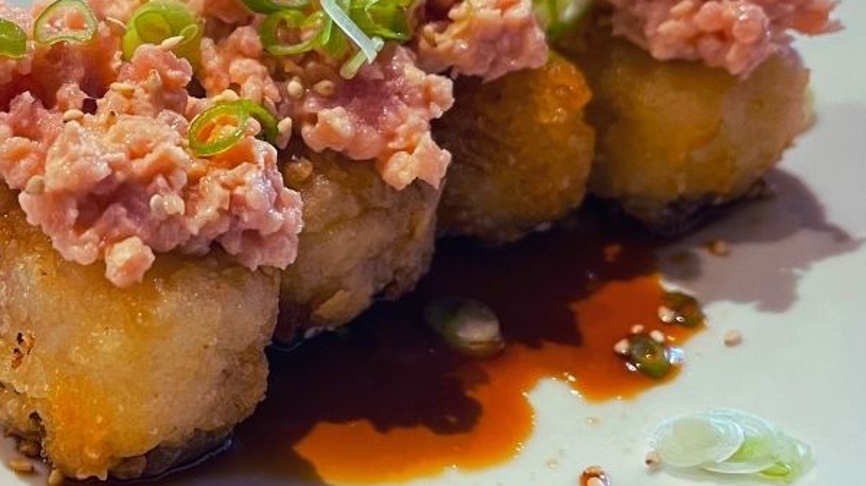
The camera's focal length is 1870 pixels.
Operator: What's the extra depth of the point at (x=386, y=317) beyond the fried rice cube at (x=48, y=310) in cm? Number only.
Robot: 3.5
Operator: What's the extra depth of the point at (x=601, y=7) beyond the point at (x=238, y=297) in cm? Number only.
Robot: 5.2
Operator: What's the extra depth of the point at (x=471, y=247) beyond the sliced green onion at (x=732, y=446) in cm? Number only.
Robot: 4.8
Operator: How far is the point at (x=386, y=317) to the fried rice cube at (x=48, y=310) in cm? Number only.
Robot: 5.4
Operator: Distance, the sliced green onion at (x=732, y=446) to the point at (x=471, y=247) in cm? Number only.
Robot: 5.6
